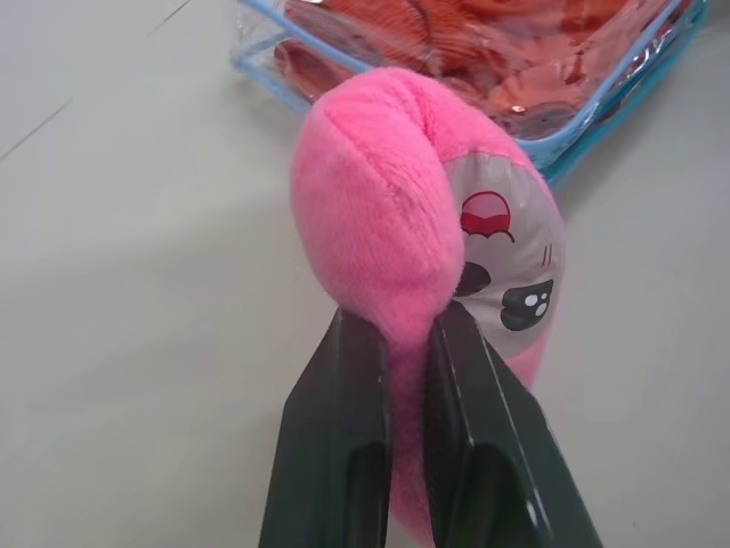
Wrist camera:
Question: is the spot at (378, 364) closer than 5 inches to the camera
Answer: Yep

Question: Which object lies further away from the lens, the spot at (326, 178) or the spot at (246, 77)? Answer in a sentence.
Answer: The spot at (246, 77) is further away.

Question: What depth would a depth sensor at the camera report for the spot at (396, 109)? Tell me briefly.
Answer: Estimated at 3.3 inches.

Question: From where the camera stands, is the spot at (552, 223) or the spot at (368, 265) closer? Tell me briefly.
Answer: The spot at (368, 265), I think.

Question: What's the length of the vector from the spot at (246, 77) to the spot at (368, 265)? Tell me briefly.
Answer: About 9.0 inches.

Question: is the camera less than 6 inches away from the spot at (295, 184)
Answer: Yep

